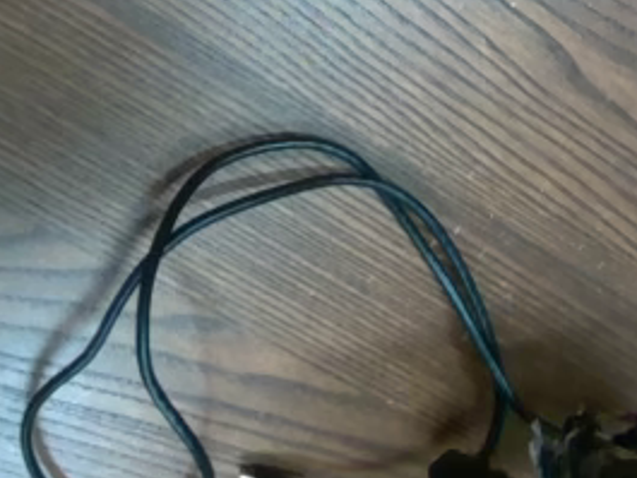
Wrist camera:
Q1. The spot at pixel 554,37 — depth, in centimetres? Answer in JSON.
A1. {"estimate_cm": 30.1}

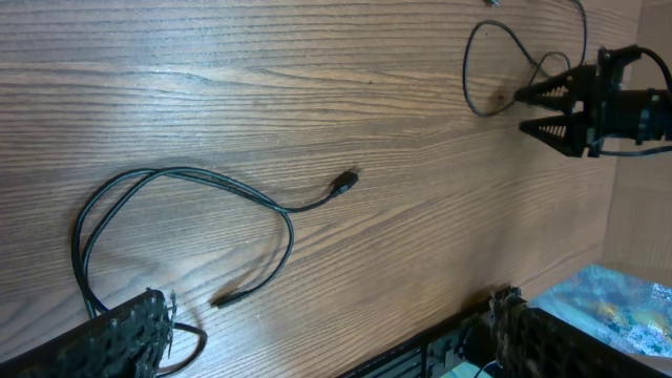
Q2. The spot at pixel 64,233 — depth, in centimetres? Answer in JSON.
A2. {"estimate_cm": 25.2}

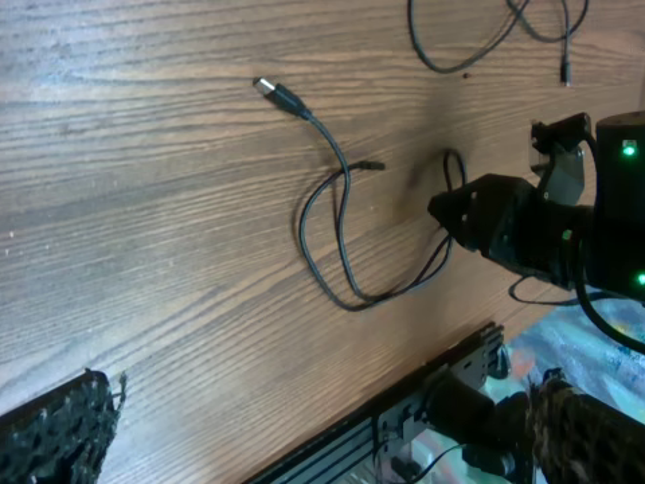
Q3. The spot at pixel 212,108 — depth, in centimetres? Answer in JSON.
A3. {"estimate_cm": 30.9}

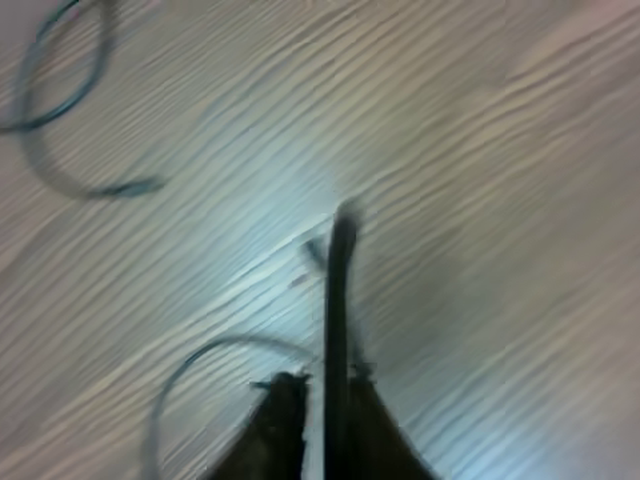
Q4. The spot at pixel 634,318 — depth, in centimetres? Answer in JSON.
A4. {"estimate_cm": 31.8}

